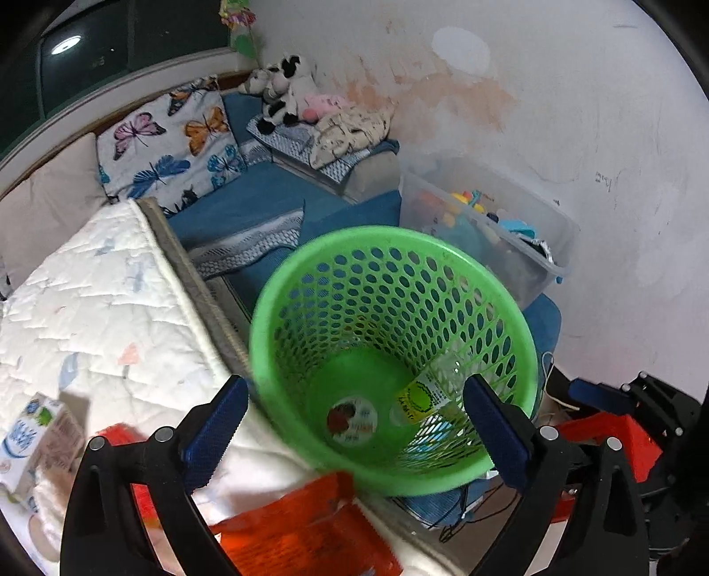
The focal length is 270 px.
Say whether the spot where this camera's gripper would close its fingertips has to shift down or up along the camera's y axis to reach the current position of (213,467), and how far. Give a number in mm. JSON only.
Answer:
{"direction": "down", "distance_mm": 22}

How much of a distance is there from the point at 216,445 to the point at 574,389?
0.734ft

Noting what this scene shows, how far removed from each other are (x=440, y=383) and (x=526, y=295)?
13.96 inches

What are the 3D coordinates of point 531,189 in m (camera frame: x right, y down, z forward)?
(0.503, -0.316, 0.601)

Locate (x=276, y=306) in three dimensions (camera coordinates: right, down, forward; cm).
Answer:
(-6.5, 0.4, 22.3)

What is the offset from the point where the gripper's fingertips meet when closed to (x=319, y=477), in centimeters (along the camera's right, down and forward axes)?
(-2.2, 7.9, 1.9)

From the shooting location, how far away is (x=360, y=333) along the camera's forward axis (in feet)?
1.406

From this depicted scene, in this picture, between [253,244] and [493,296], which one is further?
[253,244]

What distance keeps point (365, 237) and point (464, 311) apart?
152 mm

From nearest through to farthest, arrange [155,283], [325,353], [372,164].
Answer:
[155,283], [325,353], [372,164]

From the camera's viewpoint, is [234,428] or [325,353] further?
[325,353]

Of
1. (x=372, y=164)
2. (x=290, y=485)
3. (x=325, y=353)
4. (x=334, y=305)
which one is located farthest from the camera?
(x=372, y=164)

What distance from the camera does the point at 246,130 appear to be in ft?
3.224

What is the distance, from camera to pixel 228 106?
862mm

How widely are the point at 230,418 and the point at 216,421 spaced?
0.037 feet

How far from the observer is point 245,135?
3.261 ft

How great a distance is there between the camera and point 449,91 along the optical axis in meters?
0.596

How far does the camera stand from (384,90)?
29.20 inches

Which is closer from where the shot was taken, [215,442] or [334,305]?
[215,442]

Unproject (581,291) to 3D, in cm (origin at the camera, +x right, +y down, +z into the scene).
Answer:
(69.4, -3.2, 61.7)

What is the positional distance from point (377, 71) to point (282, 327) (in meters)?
0.967

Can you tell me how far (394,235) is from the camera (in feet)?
0.992

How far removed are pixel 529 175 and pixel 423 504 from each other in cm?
82.6

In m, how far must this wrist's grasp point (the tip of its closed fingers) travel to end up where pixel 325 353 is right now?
0.301

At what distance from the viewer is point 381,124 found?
2.596 ft

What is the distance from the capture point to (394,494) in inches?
5.74

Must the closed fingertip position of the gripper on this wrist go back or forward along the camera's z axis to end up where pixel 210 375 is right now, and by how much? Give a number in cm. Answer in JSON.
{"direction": "forward", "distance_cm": 5.5}
